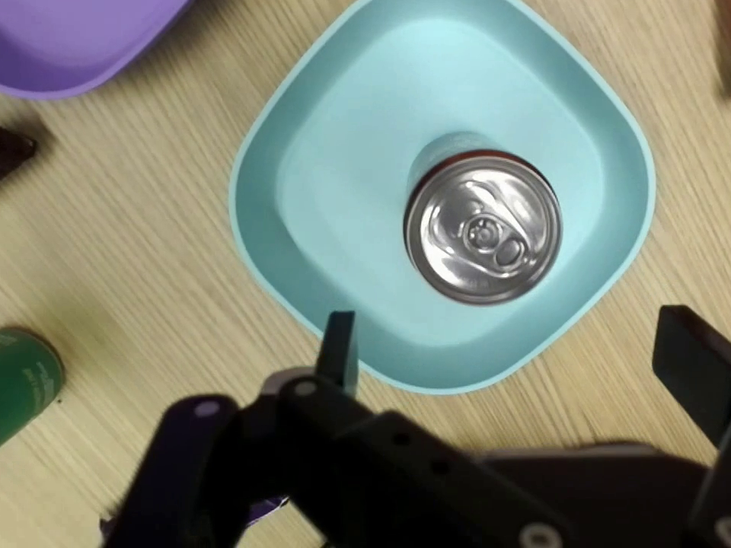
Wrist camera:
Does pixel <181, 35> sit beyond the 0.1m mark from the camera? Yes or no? Yes.
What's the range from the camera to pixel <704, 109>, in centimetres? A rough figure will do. 27cm.
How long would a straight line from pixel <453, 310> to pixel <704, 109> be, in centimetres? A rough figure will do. 17cm.
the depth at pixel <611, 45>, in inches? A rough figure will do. 10in.
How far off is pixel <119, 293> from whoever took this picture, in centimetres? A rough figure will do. 33cm.
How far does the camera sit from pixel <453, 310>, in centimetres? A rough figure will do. 31cm.
